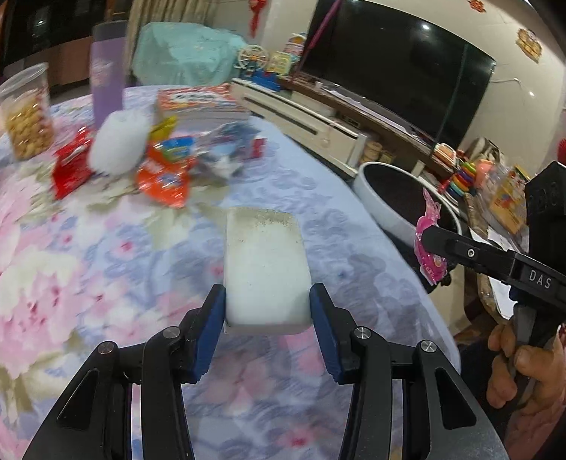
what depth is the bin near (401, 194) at Approx. 41 cm
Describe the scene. A table with a floral cover holds a white, rounded block-like object near the camera, with colourful packets and a clear jar farther back. Black gripper fingers reach in from the bottom, and another black gripper at the right holds something pink. A large dark screen stands on a cabinet in the background.
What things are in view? Floral-covered table, white object, colourful packets, clear jar, purple cylinder, round bin, dark screen, chairs, black grippers
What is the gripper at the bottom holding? It appears to have the white, rounded block-like object between its fingertips.
